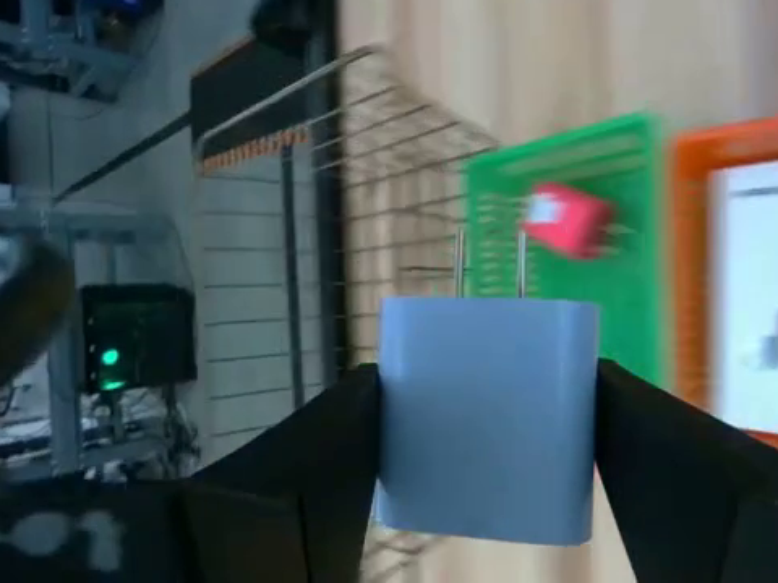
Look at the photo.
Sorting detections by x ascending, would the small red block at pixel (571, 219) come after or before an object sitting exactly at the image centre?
After
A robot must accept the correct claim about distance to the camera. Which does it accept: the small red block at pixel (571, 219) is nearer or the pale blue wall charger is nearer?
The pale blue wall charger is nearer
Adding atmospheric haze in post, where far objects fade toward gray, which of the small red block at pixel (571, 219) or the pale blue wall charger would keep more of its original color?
The pale blue wall charger
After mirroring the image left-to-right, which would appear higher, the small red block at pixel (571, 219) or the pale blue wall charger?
The small red block
